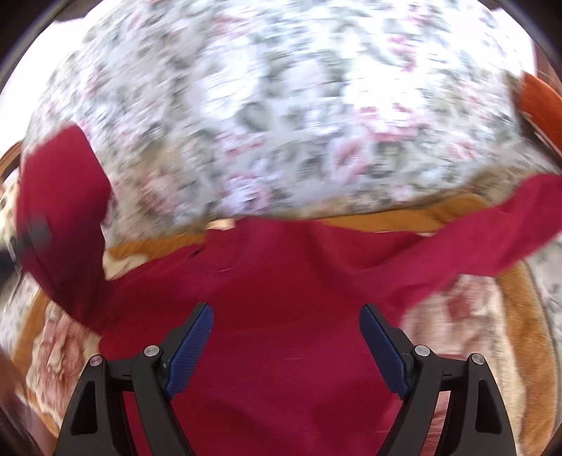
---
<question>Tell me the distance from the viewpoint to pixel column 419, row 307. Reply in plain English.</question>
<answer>The distance between the lens and pixel column 419, row 307 is 18.9 centimeters.</answer>
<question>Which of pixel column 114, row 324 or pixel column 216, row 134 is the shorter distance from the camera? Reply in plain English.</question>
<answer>Out of pixel column 114, row 324 and pixel column 216, row 134, closest to the camera is pixel column 114, row 324.</answer>
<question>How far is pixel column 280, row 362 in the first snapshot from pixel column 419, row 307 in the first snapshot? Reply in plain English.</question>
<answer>The direct distance between pixel column 280, row 362 in the first snapshot and pixel column 419, row 307 in the first snapshot works out to 15.2 centimeters.</answer>
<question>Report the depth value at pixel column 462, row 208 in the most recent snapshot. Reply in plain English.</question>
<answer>The camera is separated from pixel column 462, row 208 in the most recent snapshot by 24.0 centimeters.</answer>
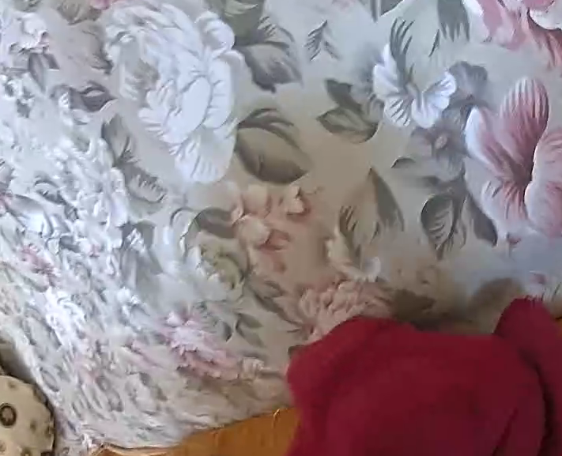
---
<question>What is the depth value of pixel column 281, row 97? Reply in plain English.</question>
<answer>From the look of it, pixel column 281, row 97 is 25.8 centimeters from the camera.</answer>
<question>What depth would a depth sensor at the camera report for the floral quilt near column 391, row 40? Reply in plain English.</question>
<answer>From the lens, the floral quilt near column 391, row 40 is about 21.0 centimeters away.</answer>
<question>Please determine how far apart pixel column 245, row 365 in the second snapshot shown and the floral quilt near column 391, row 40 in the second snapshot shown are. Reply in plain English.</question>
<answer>Straight-line distance, pixel column 245, row 365 in the second snapshot shown to the floral quilt near column 391, row 40 in the second snapshot shown: 26.9 centimeters.</answer>
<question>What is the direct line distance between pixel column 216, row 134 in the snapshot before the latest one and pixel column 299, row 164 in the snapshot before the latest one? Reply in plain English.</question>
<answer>distance from pixel column 216, row 134 in the snapshot before the latest one to pixel column 299, row 164 in the snapshot before the latest one is roughly 12.8 centimeters</answer>
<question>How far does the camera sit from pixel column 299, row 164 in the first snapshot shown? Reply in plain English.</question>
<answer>Measured from the camera, pixel column 299, row 164 in the first snapshot shown is 27.9 centimeters away.</answer>
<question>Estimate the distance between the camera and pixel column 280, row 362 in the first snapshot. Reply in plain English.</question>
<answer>The depth of pixel column 280, row 362 in the first snapshot is 16.5 centimeters.</answer>
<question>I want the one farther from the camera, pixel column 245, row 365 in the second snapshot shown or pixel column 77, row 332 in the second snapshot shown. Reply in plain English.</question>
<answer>Between pixel column 245, row 365 in the second snapshot shown and pixel column 77, row 332 in the second snapshot shown, the more distant from the lens is pixel column 77, row 332 in the second snapshot shown.</answer>
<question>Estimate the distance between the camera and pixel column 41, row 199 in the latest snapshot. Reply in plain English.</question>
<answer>The camera sees pixel column 41, row 199 in the latest snapshot at a depth of 45.5 centimeters.</answer>
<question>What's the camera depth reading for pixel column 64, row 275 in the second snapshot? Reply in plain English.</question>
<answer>The camera's distance to pixel column 64, row 275 in the second snapshot comes out to 50.9 centimeters.</answer>
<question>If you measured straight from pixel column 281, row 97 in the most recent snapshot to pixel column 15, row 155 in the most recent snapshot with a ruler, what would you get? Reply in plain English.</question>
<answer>The segment joining pixel column 281, row 97 in the most recent snapshot and pixel column 15, row 155 in the most recent snapshot has a length of 31.3 centimeters.</answer>
